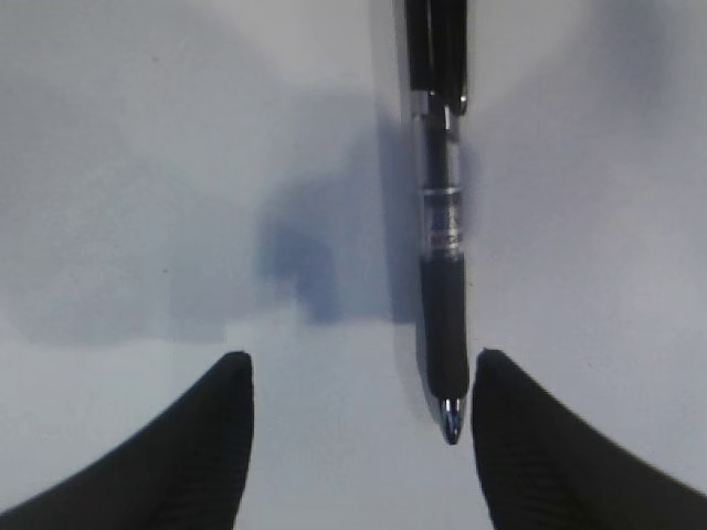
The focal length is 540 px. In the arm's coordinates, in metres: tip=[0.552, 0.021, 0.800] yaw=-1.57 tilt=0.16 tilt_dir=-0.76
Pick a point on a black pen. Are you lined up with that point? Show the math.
Black pen: pixel (435, 21)
Spot straight below the gripper: (351, 341)
Gap right in the image ≈ 0.018 m
Gap up in the image ≈ 0.080 m
Image right, in the arm's axes = (cos(yaw), sin(yaw)) = (cos(-1.57), sin(-1.57)) = (0.001, -1.000)
Image up, in the arm's axes = (-sin(yaw), cos(yaw)) = (1.000, 0.001)
Move = gap right * image right + gap up * image up = 0.018 * (0.001, -1.000) + 0.080 * (1.000, 0.001) = (0.080, -0.018) m
Target = tip + move = (0.552, 0.021) + (0.080, -0.018) = (0.632, 0.003) m
Distance to move = sqrt(0.080^2 + (-0.018)^2) = 0.082 m
Lined up (within 0.02 m)? 0.082 >= 0.02, so no
